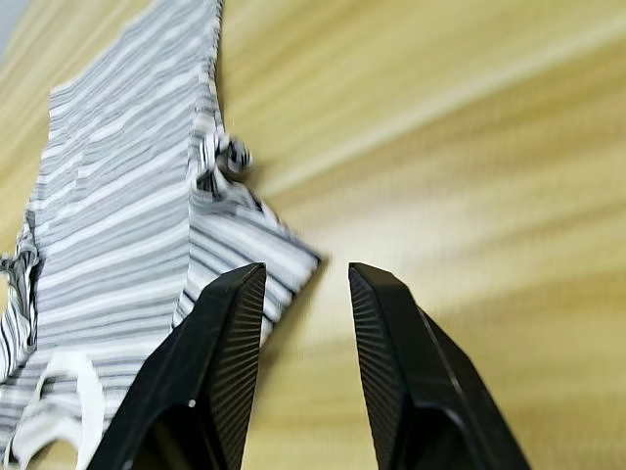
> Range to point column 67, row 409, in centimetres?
22.6 cm
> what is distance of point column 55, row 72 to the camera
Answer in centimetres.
44.4 cm
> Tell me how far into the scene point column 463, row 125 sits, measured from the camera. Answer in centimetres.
13.1 cm
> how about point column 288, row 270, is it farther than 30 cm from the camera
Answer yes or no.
no
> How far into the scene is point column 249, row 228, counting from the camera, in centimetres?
17.0 cm
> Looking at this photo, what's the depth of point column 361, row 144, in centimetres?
15.5 cm
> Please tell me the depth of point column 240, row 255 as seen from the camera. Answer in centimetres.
16.9 cm
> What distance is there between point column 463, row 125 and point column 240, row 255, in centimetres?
12.8 cm
